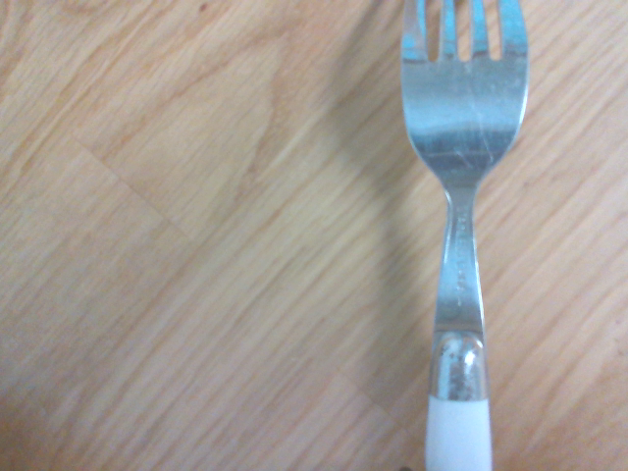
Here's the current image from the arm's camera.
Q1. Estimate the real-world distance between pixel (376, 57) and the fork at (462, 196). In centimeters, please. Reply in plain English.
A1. I'd say 4.5 cm.

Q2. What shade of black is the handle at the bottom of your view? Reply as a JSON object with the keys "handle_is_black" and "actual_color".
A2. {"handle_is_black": false, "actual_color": "white"}

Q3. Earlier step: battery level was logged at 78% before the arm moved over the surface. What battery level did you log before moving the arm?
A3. I logged a battery level of 78%.

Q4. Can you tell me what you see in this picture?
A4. A metal fork with a white handle lies on a light wood-grain surface, with its tines cut off at the top edge of the picture.

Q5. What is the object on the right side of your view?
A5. A fork

